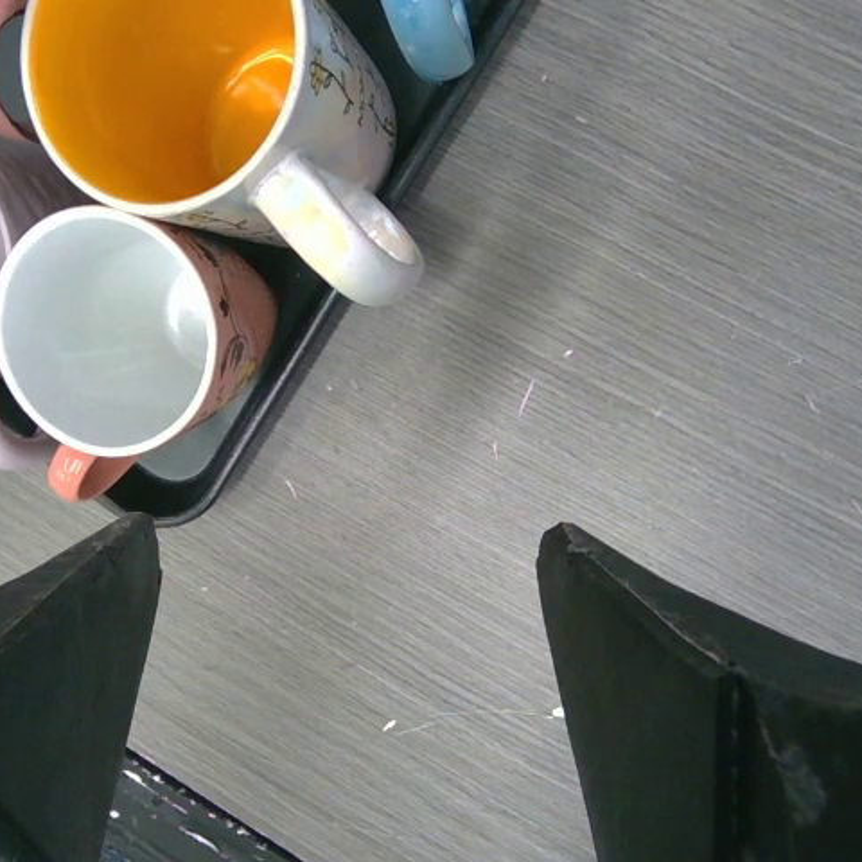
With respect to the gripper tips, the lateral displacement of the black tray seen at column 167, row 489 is 9 centimeters to the left.
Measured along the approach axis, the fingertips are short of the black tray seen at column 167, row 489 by 14 centimeters.
